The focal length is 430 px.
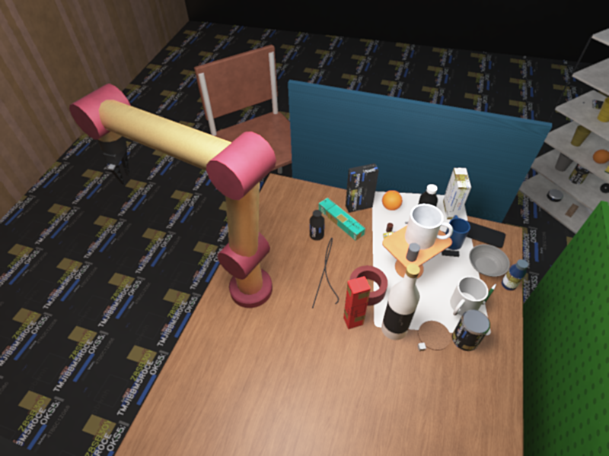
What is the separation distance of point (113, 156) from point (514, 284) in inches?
48.26

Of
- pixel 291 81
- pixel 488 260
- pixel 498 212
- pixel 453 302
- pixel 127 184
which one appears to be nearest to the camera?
pixel 453 302

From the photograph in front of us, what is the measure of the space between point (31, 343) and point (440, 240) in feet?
6.377

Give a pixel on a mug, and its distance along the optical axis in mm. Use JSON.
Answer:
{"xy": [427, 220], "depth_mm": 1266}

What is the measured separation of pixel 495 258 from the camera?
1.376m

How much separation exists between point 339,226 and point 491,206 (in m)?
0.739

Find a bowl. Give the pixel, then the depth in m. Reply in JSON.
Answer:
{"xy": [489, 260], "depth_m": 1.381}

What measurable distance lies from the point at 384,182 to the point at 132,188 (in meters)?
1.673

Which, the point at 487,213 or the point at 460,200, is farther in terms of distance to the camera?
the point at 487,213

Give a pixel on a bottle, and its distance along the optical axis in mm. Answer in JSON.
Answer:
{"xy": [401, 305], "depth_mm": 1070}

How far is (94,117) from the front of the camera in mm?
1034

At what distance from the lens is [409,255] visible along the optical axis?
1.197 m

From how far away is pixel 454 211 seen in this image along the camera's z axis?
1467mm

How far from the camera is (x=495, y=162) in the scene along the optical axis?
1626 mm

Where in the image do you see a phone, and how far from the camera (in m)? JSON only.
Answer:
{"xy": [486, 235], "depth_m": 1.443}

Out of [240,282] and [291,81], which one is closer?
[240,282]

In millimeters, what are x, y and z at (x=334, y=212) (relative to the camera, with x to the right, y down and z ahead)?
(105, -54, 1482)

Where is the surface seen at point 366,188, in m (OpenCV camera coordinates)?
(0.212, -0.137, 1.453)

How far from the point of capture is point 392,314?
112.0 centimetres

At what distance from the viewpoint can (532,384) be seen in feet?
4.899

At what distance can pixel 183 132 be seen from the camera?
931 millimetres
